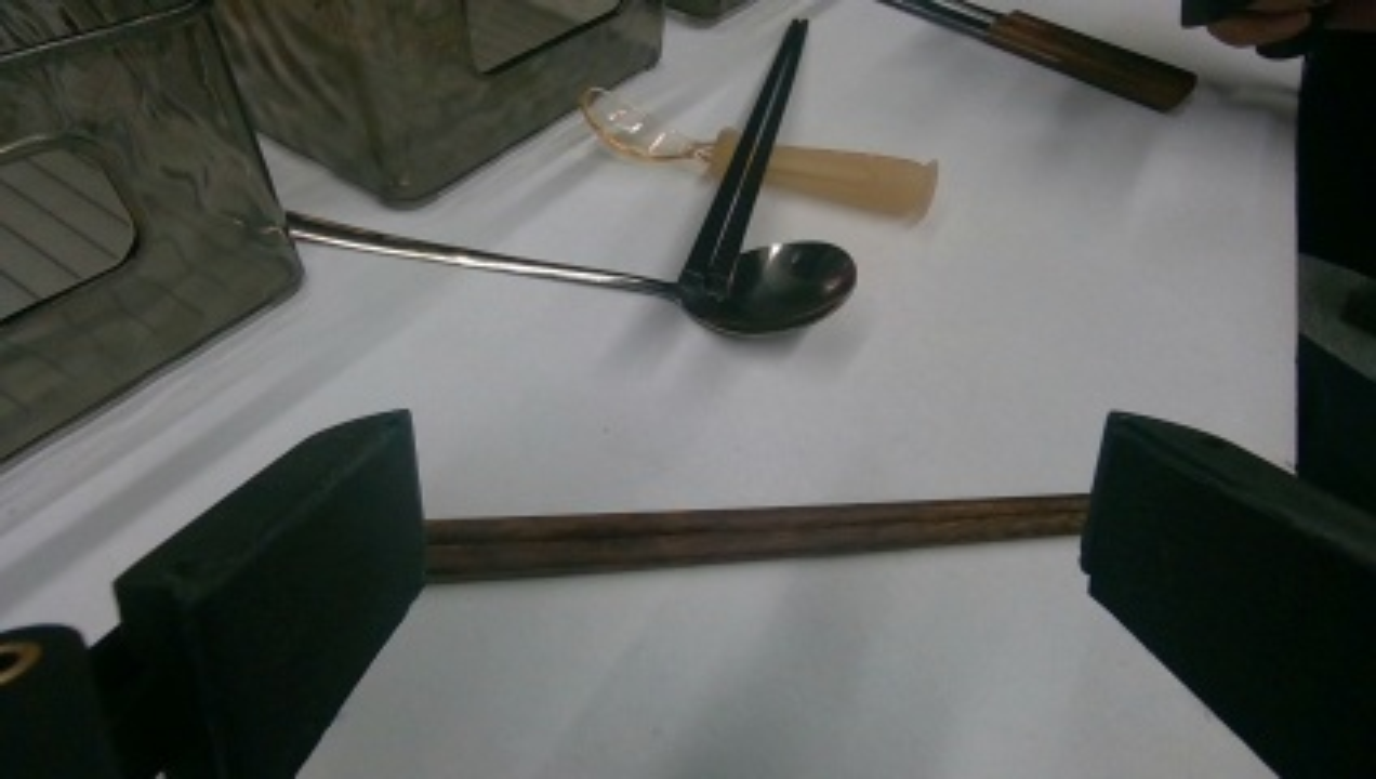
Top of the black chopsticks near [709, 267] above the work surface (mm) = 28
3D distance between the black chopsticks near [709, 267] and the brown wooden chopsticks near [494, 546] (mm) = 86
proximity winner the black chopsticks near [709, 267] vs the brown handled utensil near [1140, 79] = black chopsticks
